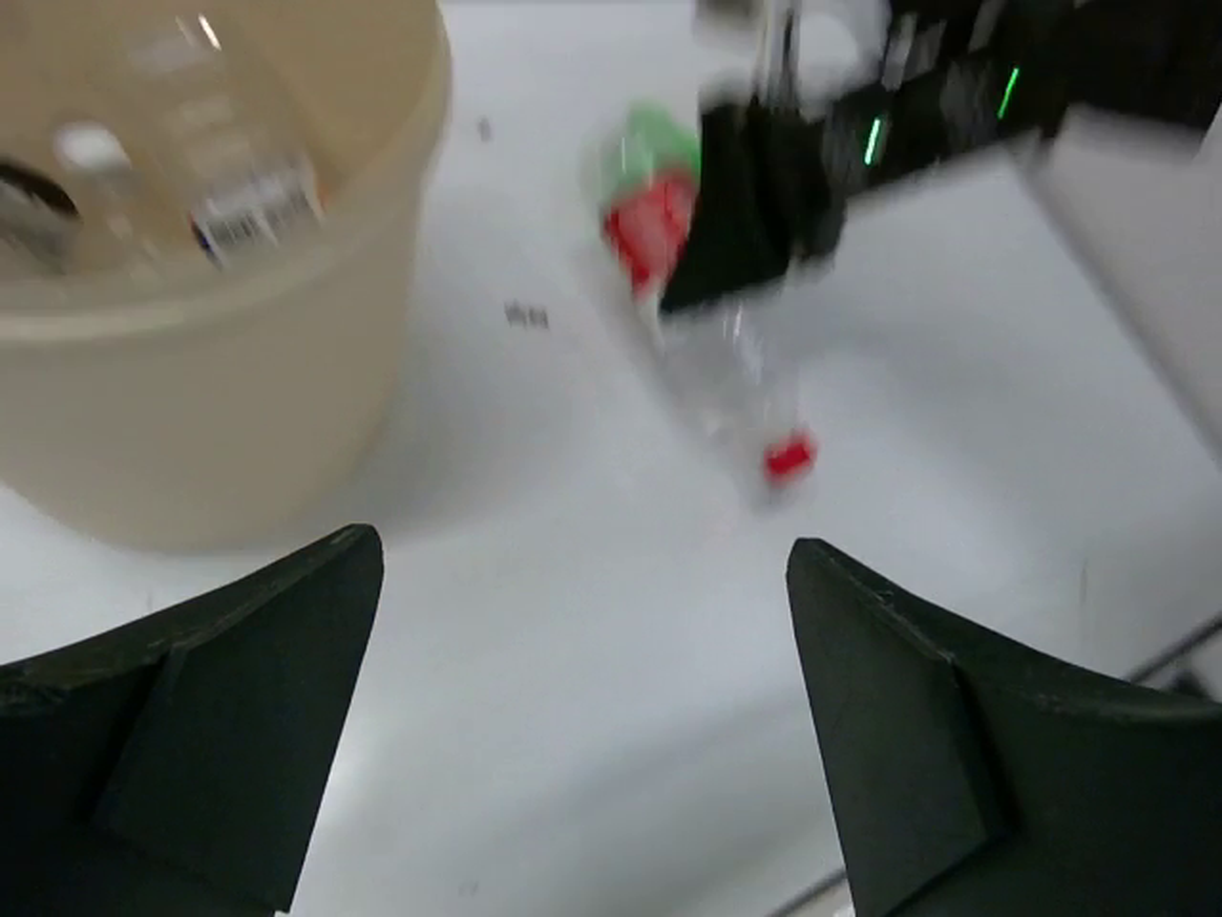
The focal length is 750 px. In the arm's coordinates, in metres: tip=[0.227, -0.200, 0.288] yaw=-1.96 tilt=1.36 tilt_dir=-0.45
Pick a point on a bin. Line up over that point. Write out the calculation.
Bin: at (180, 409)
Going straight down, the gripper lands at: (436, 727)
Error right in the picture ~ -0.111 m
Error up in the picture ~ 0.076 m
Picture right, in the arm's axes = (cos(yaw), sin(yaw)) = (cos(-1.96), sin(-1.96)) = (-0.379, -0.925)
Picture up, in the arm's axes = (-sin(yaw), cos(yaw)) = (0.925, -0.379)
Move = error right * picture right + error up * picture up = -0.111 * (-0.379, -0.925) + 0.076 * (0.925, -0.379) = (0.112, 0.074) m
Target = tip + move = (0.227, -0.200) + (0.112, 0.074) = (0.339, -0.126) m
Length of the move = sqrt(0.112**2 + 0.074**2) = 0.134 m
Lined up before the move (within 0.02 m)? 0.134 >= 0.02, so no
